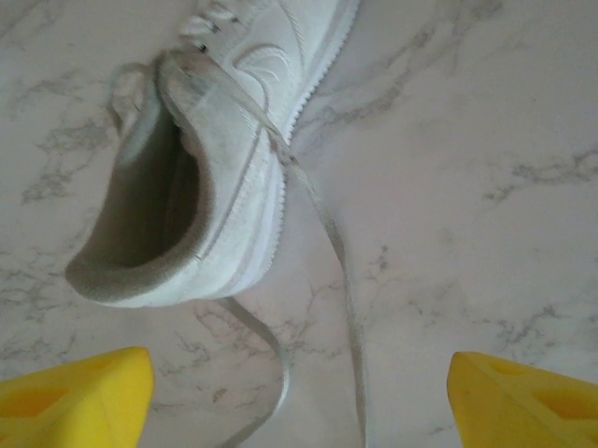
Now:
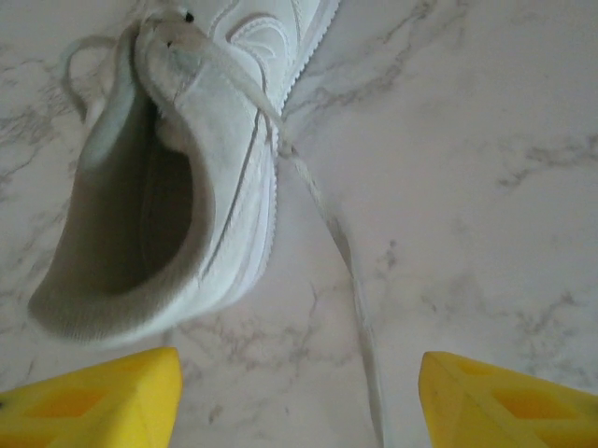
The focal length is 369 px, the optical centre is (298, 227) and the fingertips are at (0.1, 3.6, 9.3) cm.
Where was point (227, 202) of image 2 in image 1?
[226, 198]
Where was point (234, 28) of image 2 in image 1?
[241, 56]
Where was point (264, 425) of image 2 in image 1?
[260, 409]
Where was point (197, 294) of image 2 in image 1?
[198, 273]
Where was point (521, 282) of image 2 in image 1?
[504, 292]
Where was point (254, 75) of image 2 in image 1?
[254, 94]
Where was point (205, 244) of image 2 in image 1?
[204, 231]
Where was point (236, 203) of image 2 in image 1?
[236, 201]
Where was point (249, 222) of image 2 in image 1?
[250, 219]
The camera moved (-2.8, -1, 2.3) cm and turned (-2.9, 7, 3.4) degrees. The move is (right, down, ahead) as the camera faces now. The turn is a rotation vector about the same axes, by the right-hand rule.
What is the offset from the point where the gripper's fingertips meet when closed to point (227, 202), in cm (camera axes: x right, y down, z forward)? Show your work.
Match in image 1: (226, 198)
Lens distortion: small
Corrected for the turn = (226, 198) rotated by (2.9, -7, -3.4) degrees = (175, 184)
Parallax in x = 175 - 227 = -52 px
Pixels from centre = 175 - 298 = -123 px
Depth = (focal length * move right - pixels from centre * move ahead) / parallax = (369 * (-2.8) - (-123) * 2.3) / (-52) = (-1033.2 - (-282.9)) / (-52) = -750.3 / (-52) = 14.4 cm
Right of the camera = (x - centre x) * depth / focal length = (227 - 298) * 14.4 / 369 = -2.8 cm
Down from the camera = (y - centre y) * depth / focal length = (202 - 227) * 14.4 / 369 = -1.0 cm
From the fingertips = (right, down, depth) - fingertips = (-2.8, -1.0, 14.4) - (0.1, 3.6, 9.3) = (-2.9, -4.6, 5.1) cm
Would closing now pinch that exact spot? no
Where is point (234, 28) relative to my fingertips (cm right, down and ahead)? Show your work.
Match in image 1: (241, 56)
Lens distortion: small
Corrected for the turn = (241, 56) rotated by (2.9, -7, -3.4) degrees = (180, 33)
Parallax in x = 180 - 234 = -54 px
Pixels from centre = 180 - 298 = -118 px
Depth = (focal length * move right - pixels from centre * move ahead) / parallax = (369 * (-2.8) - (-118) * 2.3) / (-54) = (-1033.2 - (-271.4)) / (-54) = -761.8 / (-54) = 14.1 cm
Right of the camera = (x - centre x) * depth / focal length = (234 - 298) * 14.1 / 369 = -2.4 cm
Down from the camera = (y - centre y) * depth / focal length = (28 - 227) * 14.1 / 369 = -7.6 cm
From the fingertips = (right, down, depth) - fingertips = (-2.4, -7.6, 14.1) - (0.1, 3.6, 9.3) = (-2.5, -11.2, 4.8) cm
Would closing now pinch that exact spot? no
